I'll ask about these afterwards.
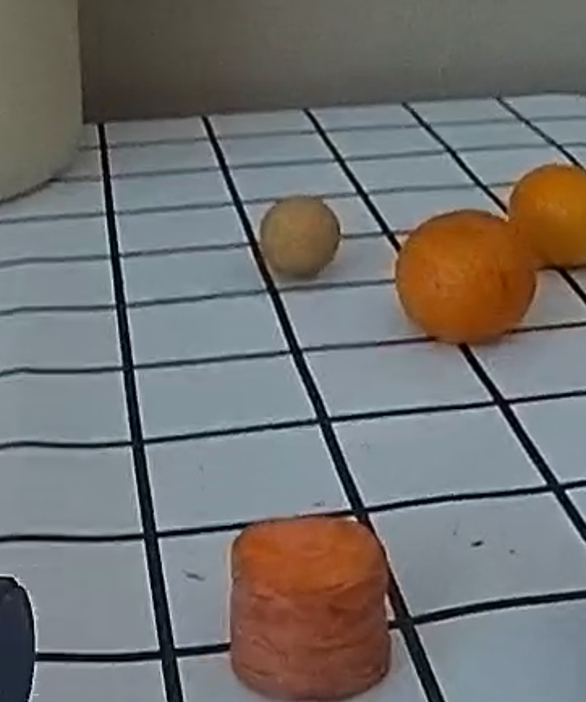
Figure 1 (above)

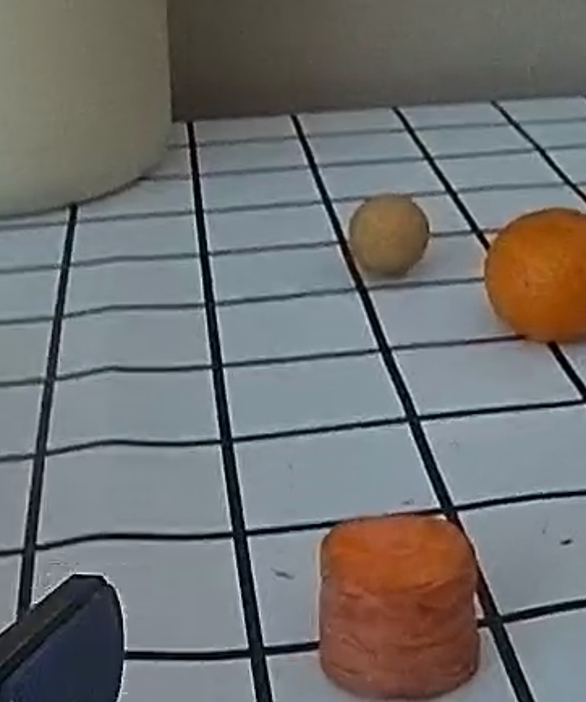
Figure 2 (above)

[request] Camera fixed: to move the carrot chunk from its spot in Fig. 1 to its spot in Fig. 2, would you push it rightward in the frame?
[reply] Yes.
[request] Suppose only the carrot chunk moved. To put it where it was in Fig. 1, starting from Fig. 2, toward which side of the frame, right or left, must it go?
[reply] Left.
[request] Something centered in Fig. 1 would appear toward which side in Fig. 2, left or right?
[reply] Right.
